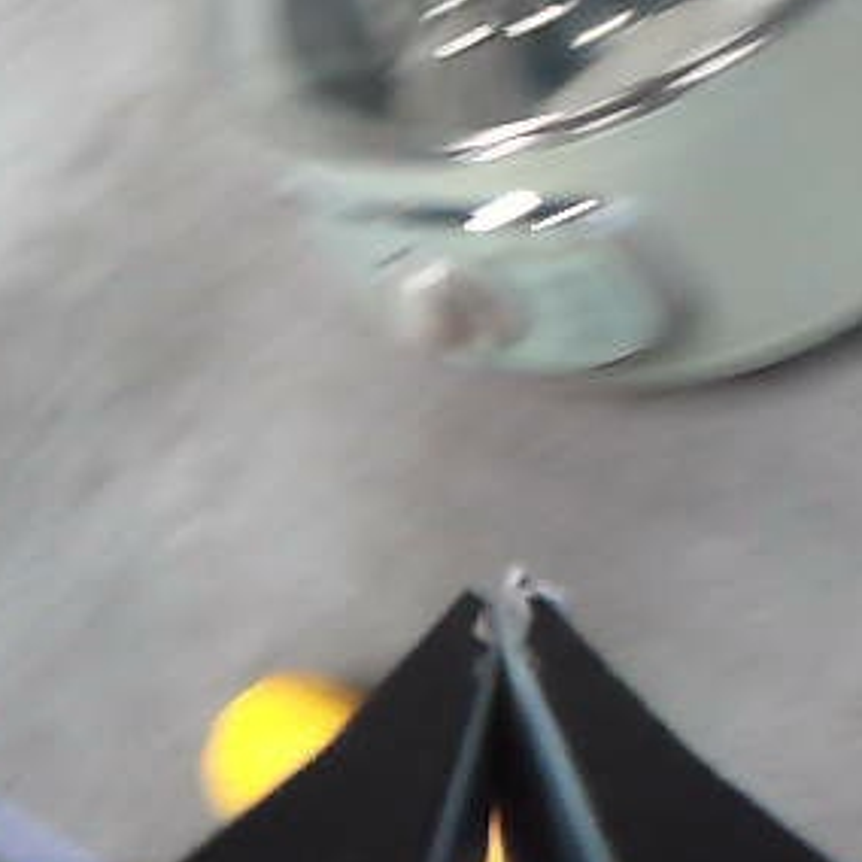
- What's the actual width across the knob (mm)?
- 37 millimetres.
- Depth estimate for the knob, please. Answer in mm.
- 377 millimetres.
